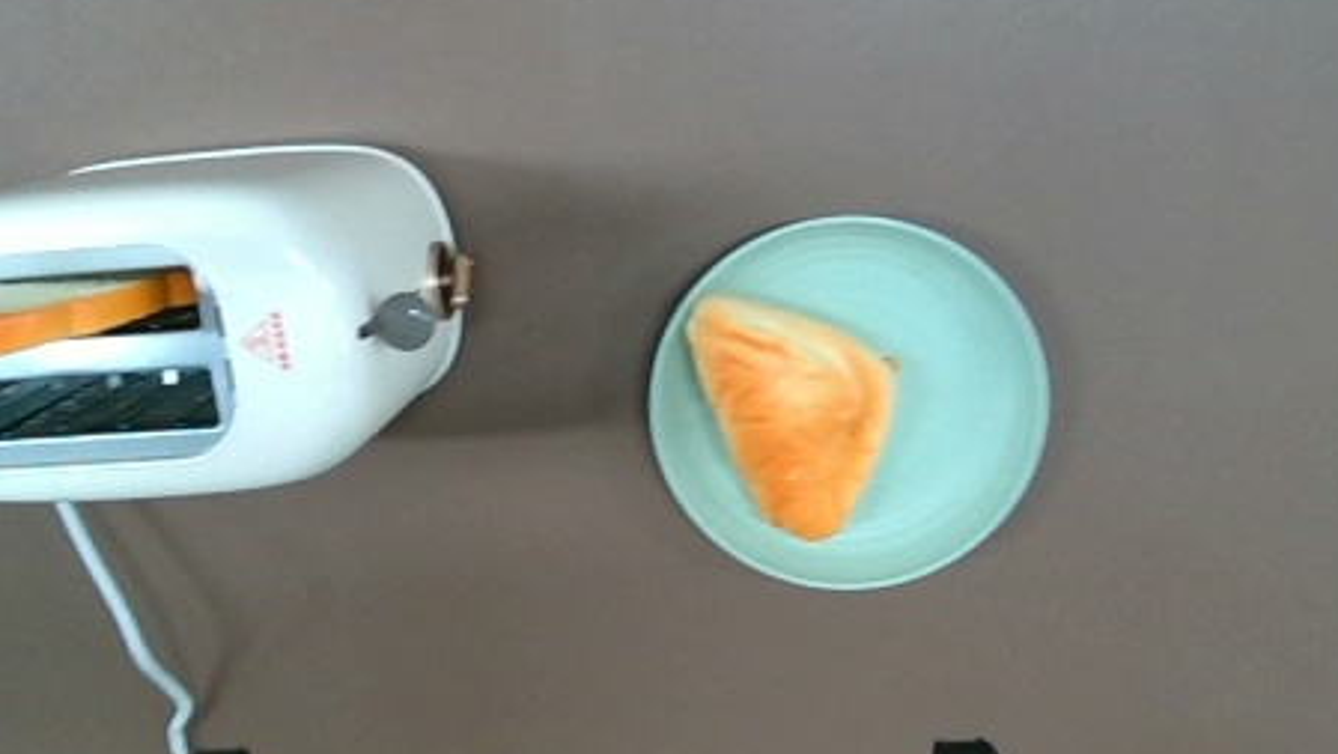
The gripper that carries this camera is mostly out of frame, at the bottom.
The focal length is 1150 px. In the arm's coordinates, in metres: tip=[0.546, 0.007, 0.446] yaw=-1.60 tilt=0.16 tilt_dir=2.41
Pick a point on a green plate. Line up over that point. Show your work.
Green plate: pixel (913, 293)
Spot straight below the gripper: (750, 228)
Gap right in the picture ≈ 0.082 m
Gap up in the picture ≈ -0.033 m
Picture right, in the arm's axes = (cos(yaw), sin(yaw)) = (cos(-1.60), sin(-1.60)) = (-0.029, -1.000)
Picture up, in the arm's axes = (-sin(yaw), cos(yaw)) = (1.000, -0.029)
Move = gap right × picture right + gap up × picture up = 0.082 × (-0.029, -1.000) + (-0.033) × (1.000, -0.029) = (-0.035, -0.081) m
Goal = tip + move = (0.546, 0.007) + (-0.035, -0.081) = (0.511, -0.074) m
Length of the move = √((-0.035)² + (-0.081)²) = 0.088 m
Lined up already (within 0.02 m)? 0.088 ≥ 0.02, so no
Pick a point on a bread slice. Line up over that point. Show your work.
Bread slice: pixel (800, 394)
Spot straight below the gripper: (750, 228)
Gap right in the picture ≈ 0.025 m
Gap up in the picture ≈ -0.074 m
Picture right, in the arm's axes = (cos(yaw), sin(yaw)) = (cos(-1.60), sin(-1.60)) = (-0.029, -1.000)
Picture up, in the arm's axes = (-sin(yaw), cos(yaw)) = (1.000, -0.029)
Move = gap right × picture right + gap up × picture up = 0.025 × (-0.029, -1.000) + (-0.074) × (1.000, -0.029) = (-0.075, -0.023) m
Goal = tip + move = (0.546, 0.007) + (-0.075, -0.023) = (0.471, -0.016) m
Length of the move = √((-0.075)² + (-0.023)²) = 0.078 m
Lined up already (within 0.02 m)? 0.078 ≥ 0.02, so no
